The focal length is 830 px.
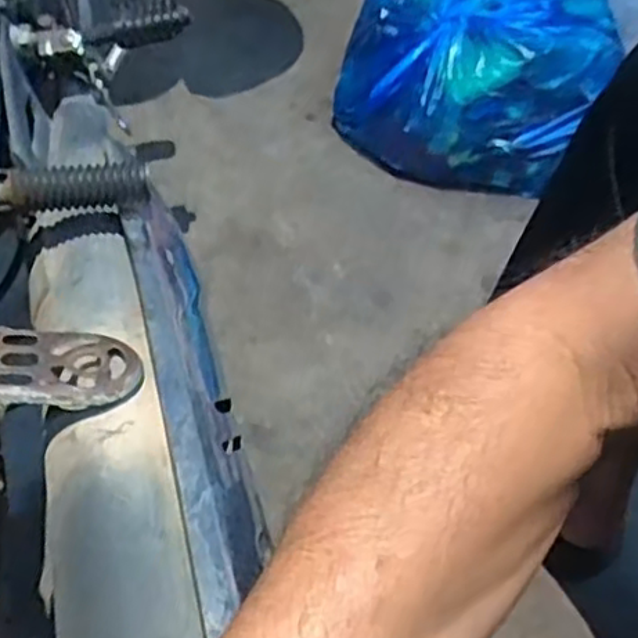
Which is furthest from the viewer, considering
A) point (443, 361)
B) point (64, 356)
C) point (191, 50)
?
point (191, 50)

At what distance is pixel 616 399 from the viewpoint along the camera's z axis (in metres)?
0.279

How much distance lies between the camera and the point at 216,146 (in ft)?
3.802

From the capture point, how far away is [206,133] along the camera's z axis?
1.184 m

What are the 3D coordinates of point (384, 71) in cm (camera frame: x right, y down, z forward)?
(8.0, -30.9, 108.5)

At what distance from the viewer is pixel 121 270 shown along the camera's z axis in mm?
553

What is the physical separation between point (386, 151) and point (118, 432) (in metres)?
0.768

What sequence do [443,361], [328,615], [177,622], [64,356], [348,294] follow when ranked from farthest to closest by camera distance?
1. [348,294]
2. [64,356]
3. [177,622]
4. [443,361]
5. [328,615]

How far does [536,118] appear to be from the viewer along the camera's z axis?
3.478 feet

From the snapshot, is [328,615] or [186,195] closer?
[328,615]

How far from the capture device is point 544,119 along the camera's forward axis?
3.480ft

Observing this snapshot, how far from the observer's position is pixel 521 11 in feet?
3.475

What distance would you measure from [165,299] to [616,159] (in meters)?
0.278

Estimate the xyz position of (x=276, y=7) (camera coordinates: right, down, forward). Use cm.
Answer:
(-7.4, -51.5, 144.0)

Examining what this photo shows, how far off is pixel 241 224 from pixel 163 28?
0.292m

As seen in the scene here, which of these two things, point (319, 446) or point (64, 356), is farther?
point (319, 446)

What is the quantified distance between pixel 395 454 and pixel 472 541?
3.8cm

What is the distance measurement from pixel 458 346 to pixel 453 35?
859 millimetres

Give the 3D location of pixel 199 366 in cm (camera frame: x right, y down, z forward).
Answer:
(-7.1, 2.8, 48.7)

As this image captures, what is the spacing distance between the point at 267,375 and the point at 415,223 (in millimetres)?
293

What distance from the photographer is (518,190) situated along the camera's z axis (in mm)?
1117

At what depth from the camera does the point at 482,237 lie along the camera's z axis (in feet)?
3.472

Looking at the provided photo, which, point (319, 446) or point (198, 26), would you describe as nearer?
point (319, 446)
